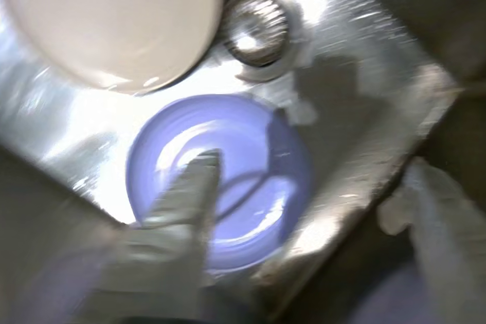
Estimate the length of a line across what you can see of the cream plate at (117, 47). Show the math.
Real span ≈ 17.1 cm
Opposite edges: (28, 47), (209, 47)
Span in the image = 209 − 28 = 181 px
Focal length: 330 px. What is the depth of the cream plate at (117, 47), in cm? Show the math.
Depth = focal length × real span ÷ span in the image = 330 × 17.1 ÷ 181 = 31.2 cm
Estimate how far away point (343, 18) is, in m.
0.375
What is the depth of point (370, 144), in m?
0.408
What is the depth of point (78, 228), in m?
0.350
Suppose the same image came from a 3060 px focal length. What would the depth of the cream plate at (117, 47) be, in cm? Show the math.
Depth = focal length × real span ÷ span in the image = 3060 × 17.1 ÷ 181 = 289.1 cm
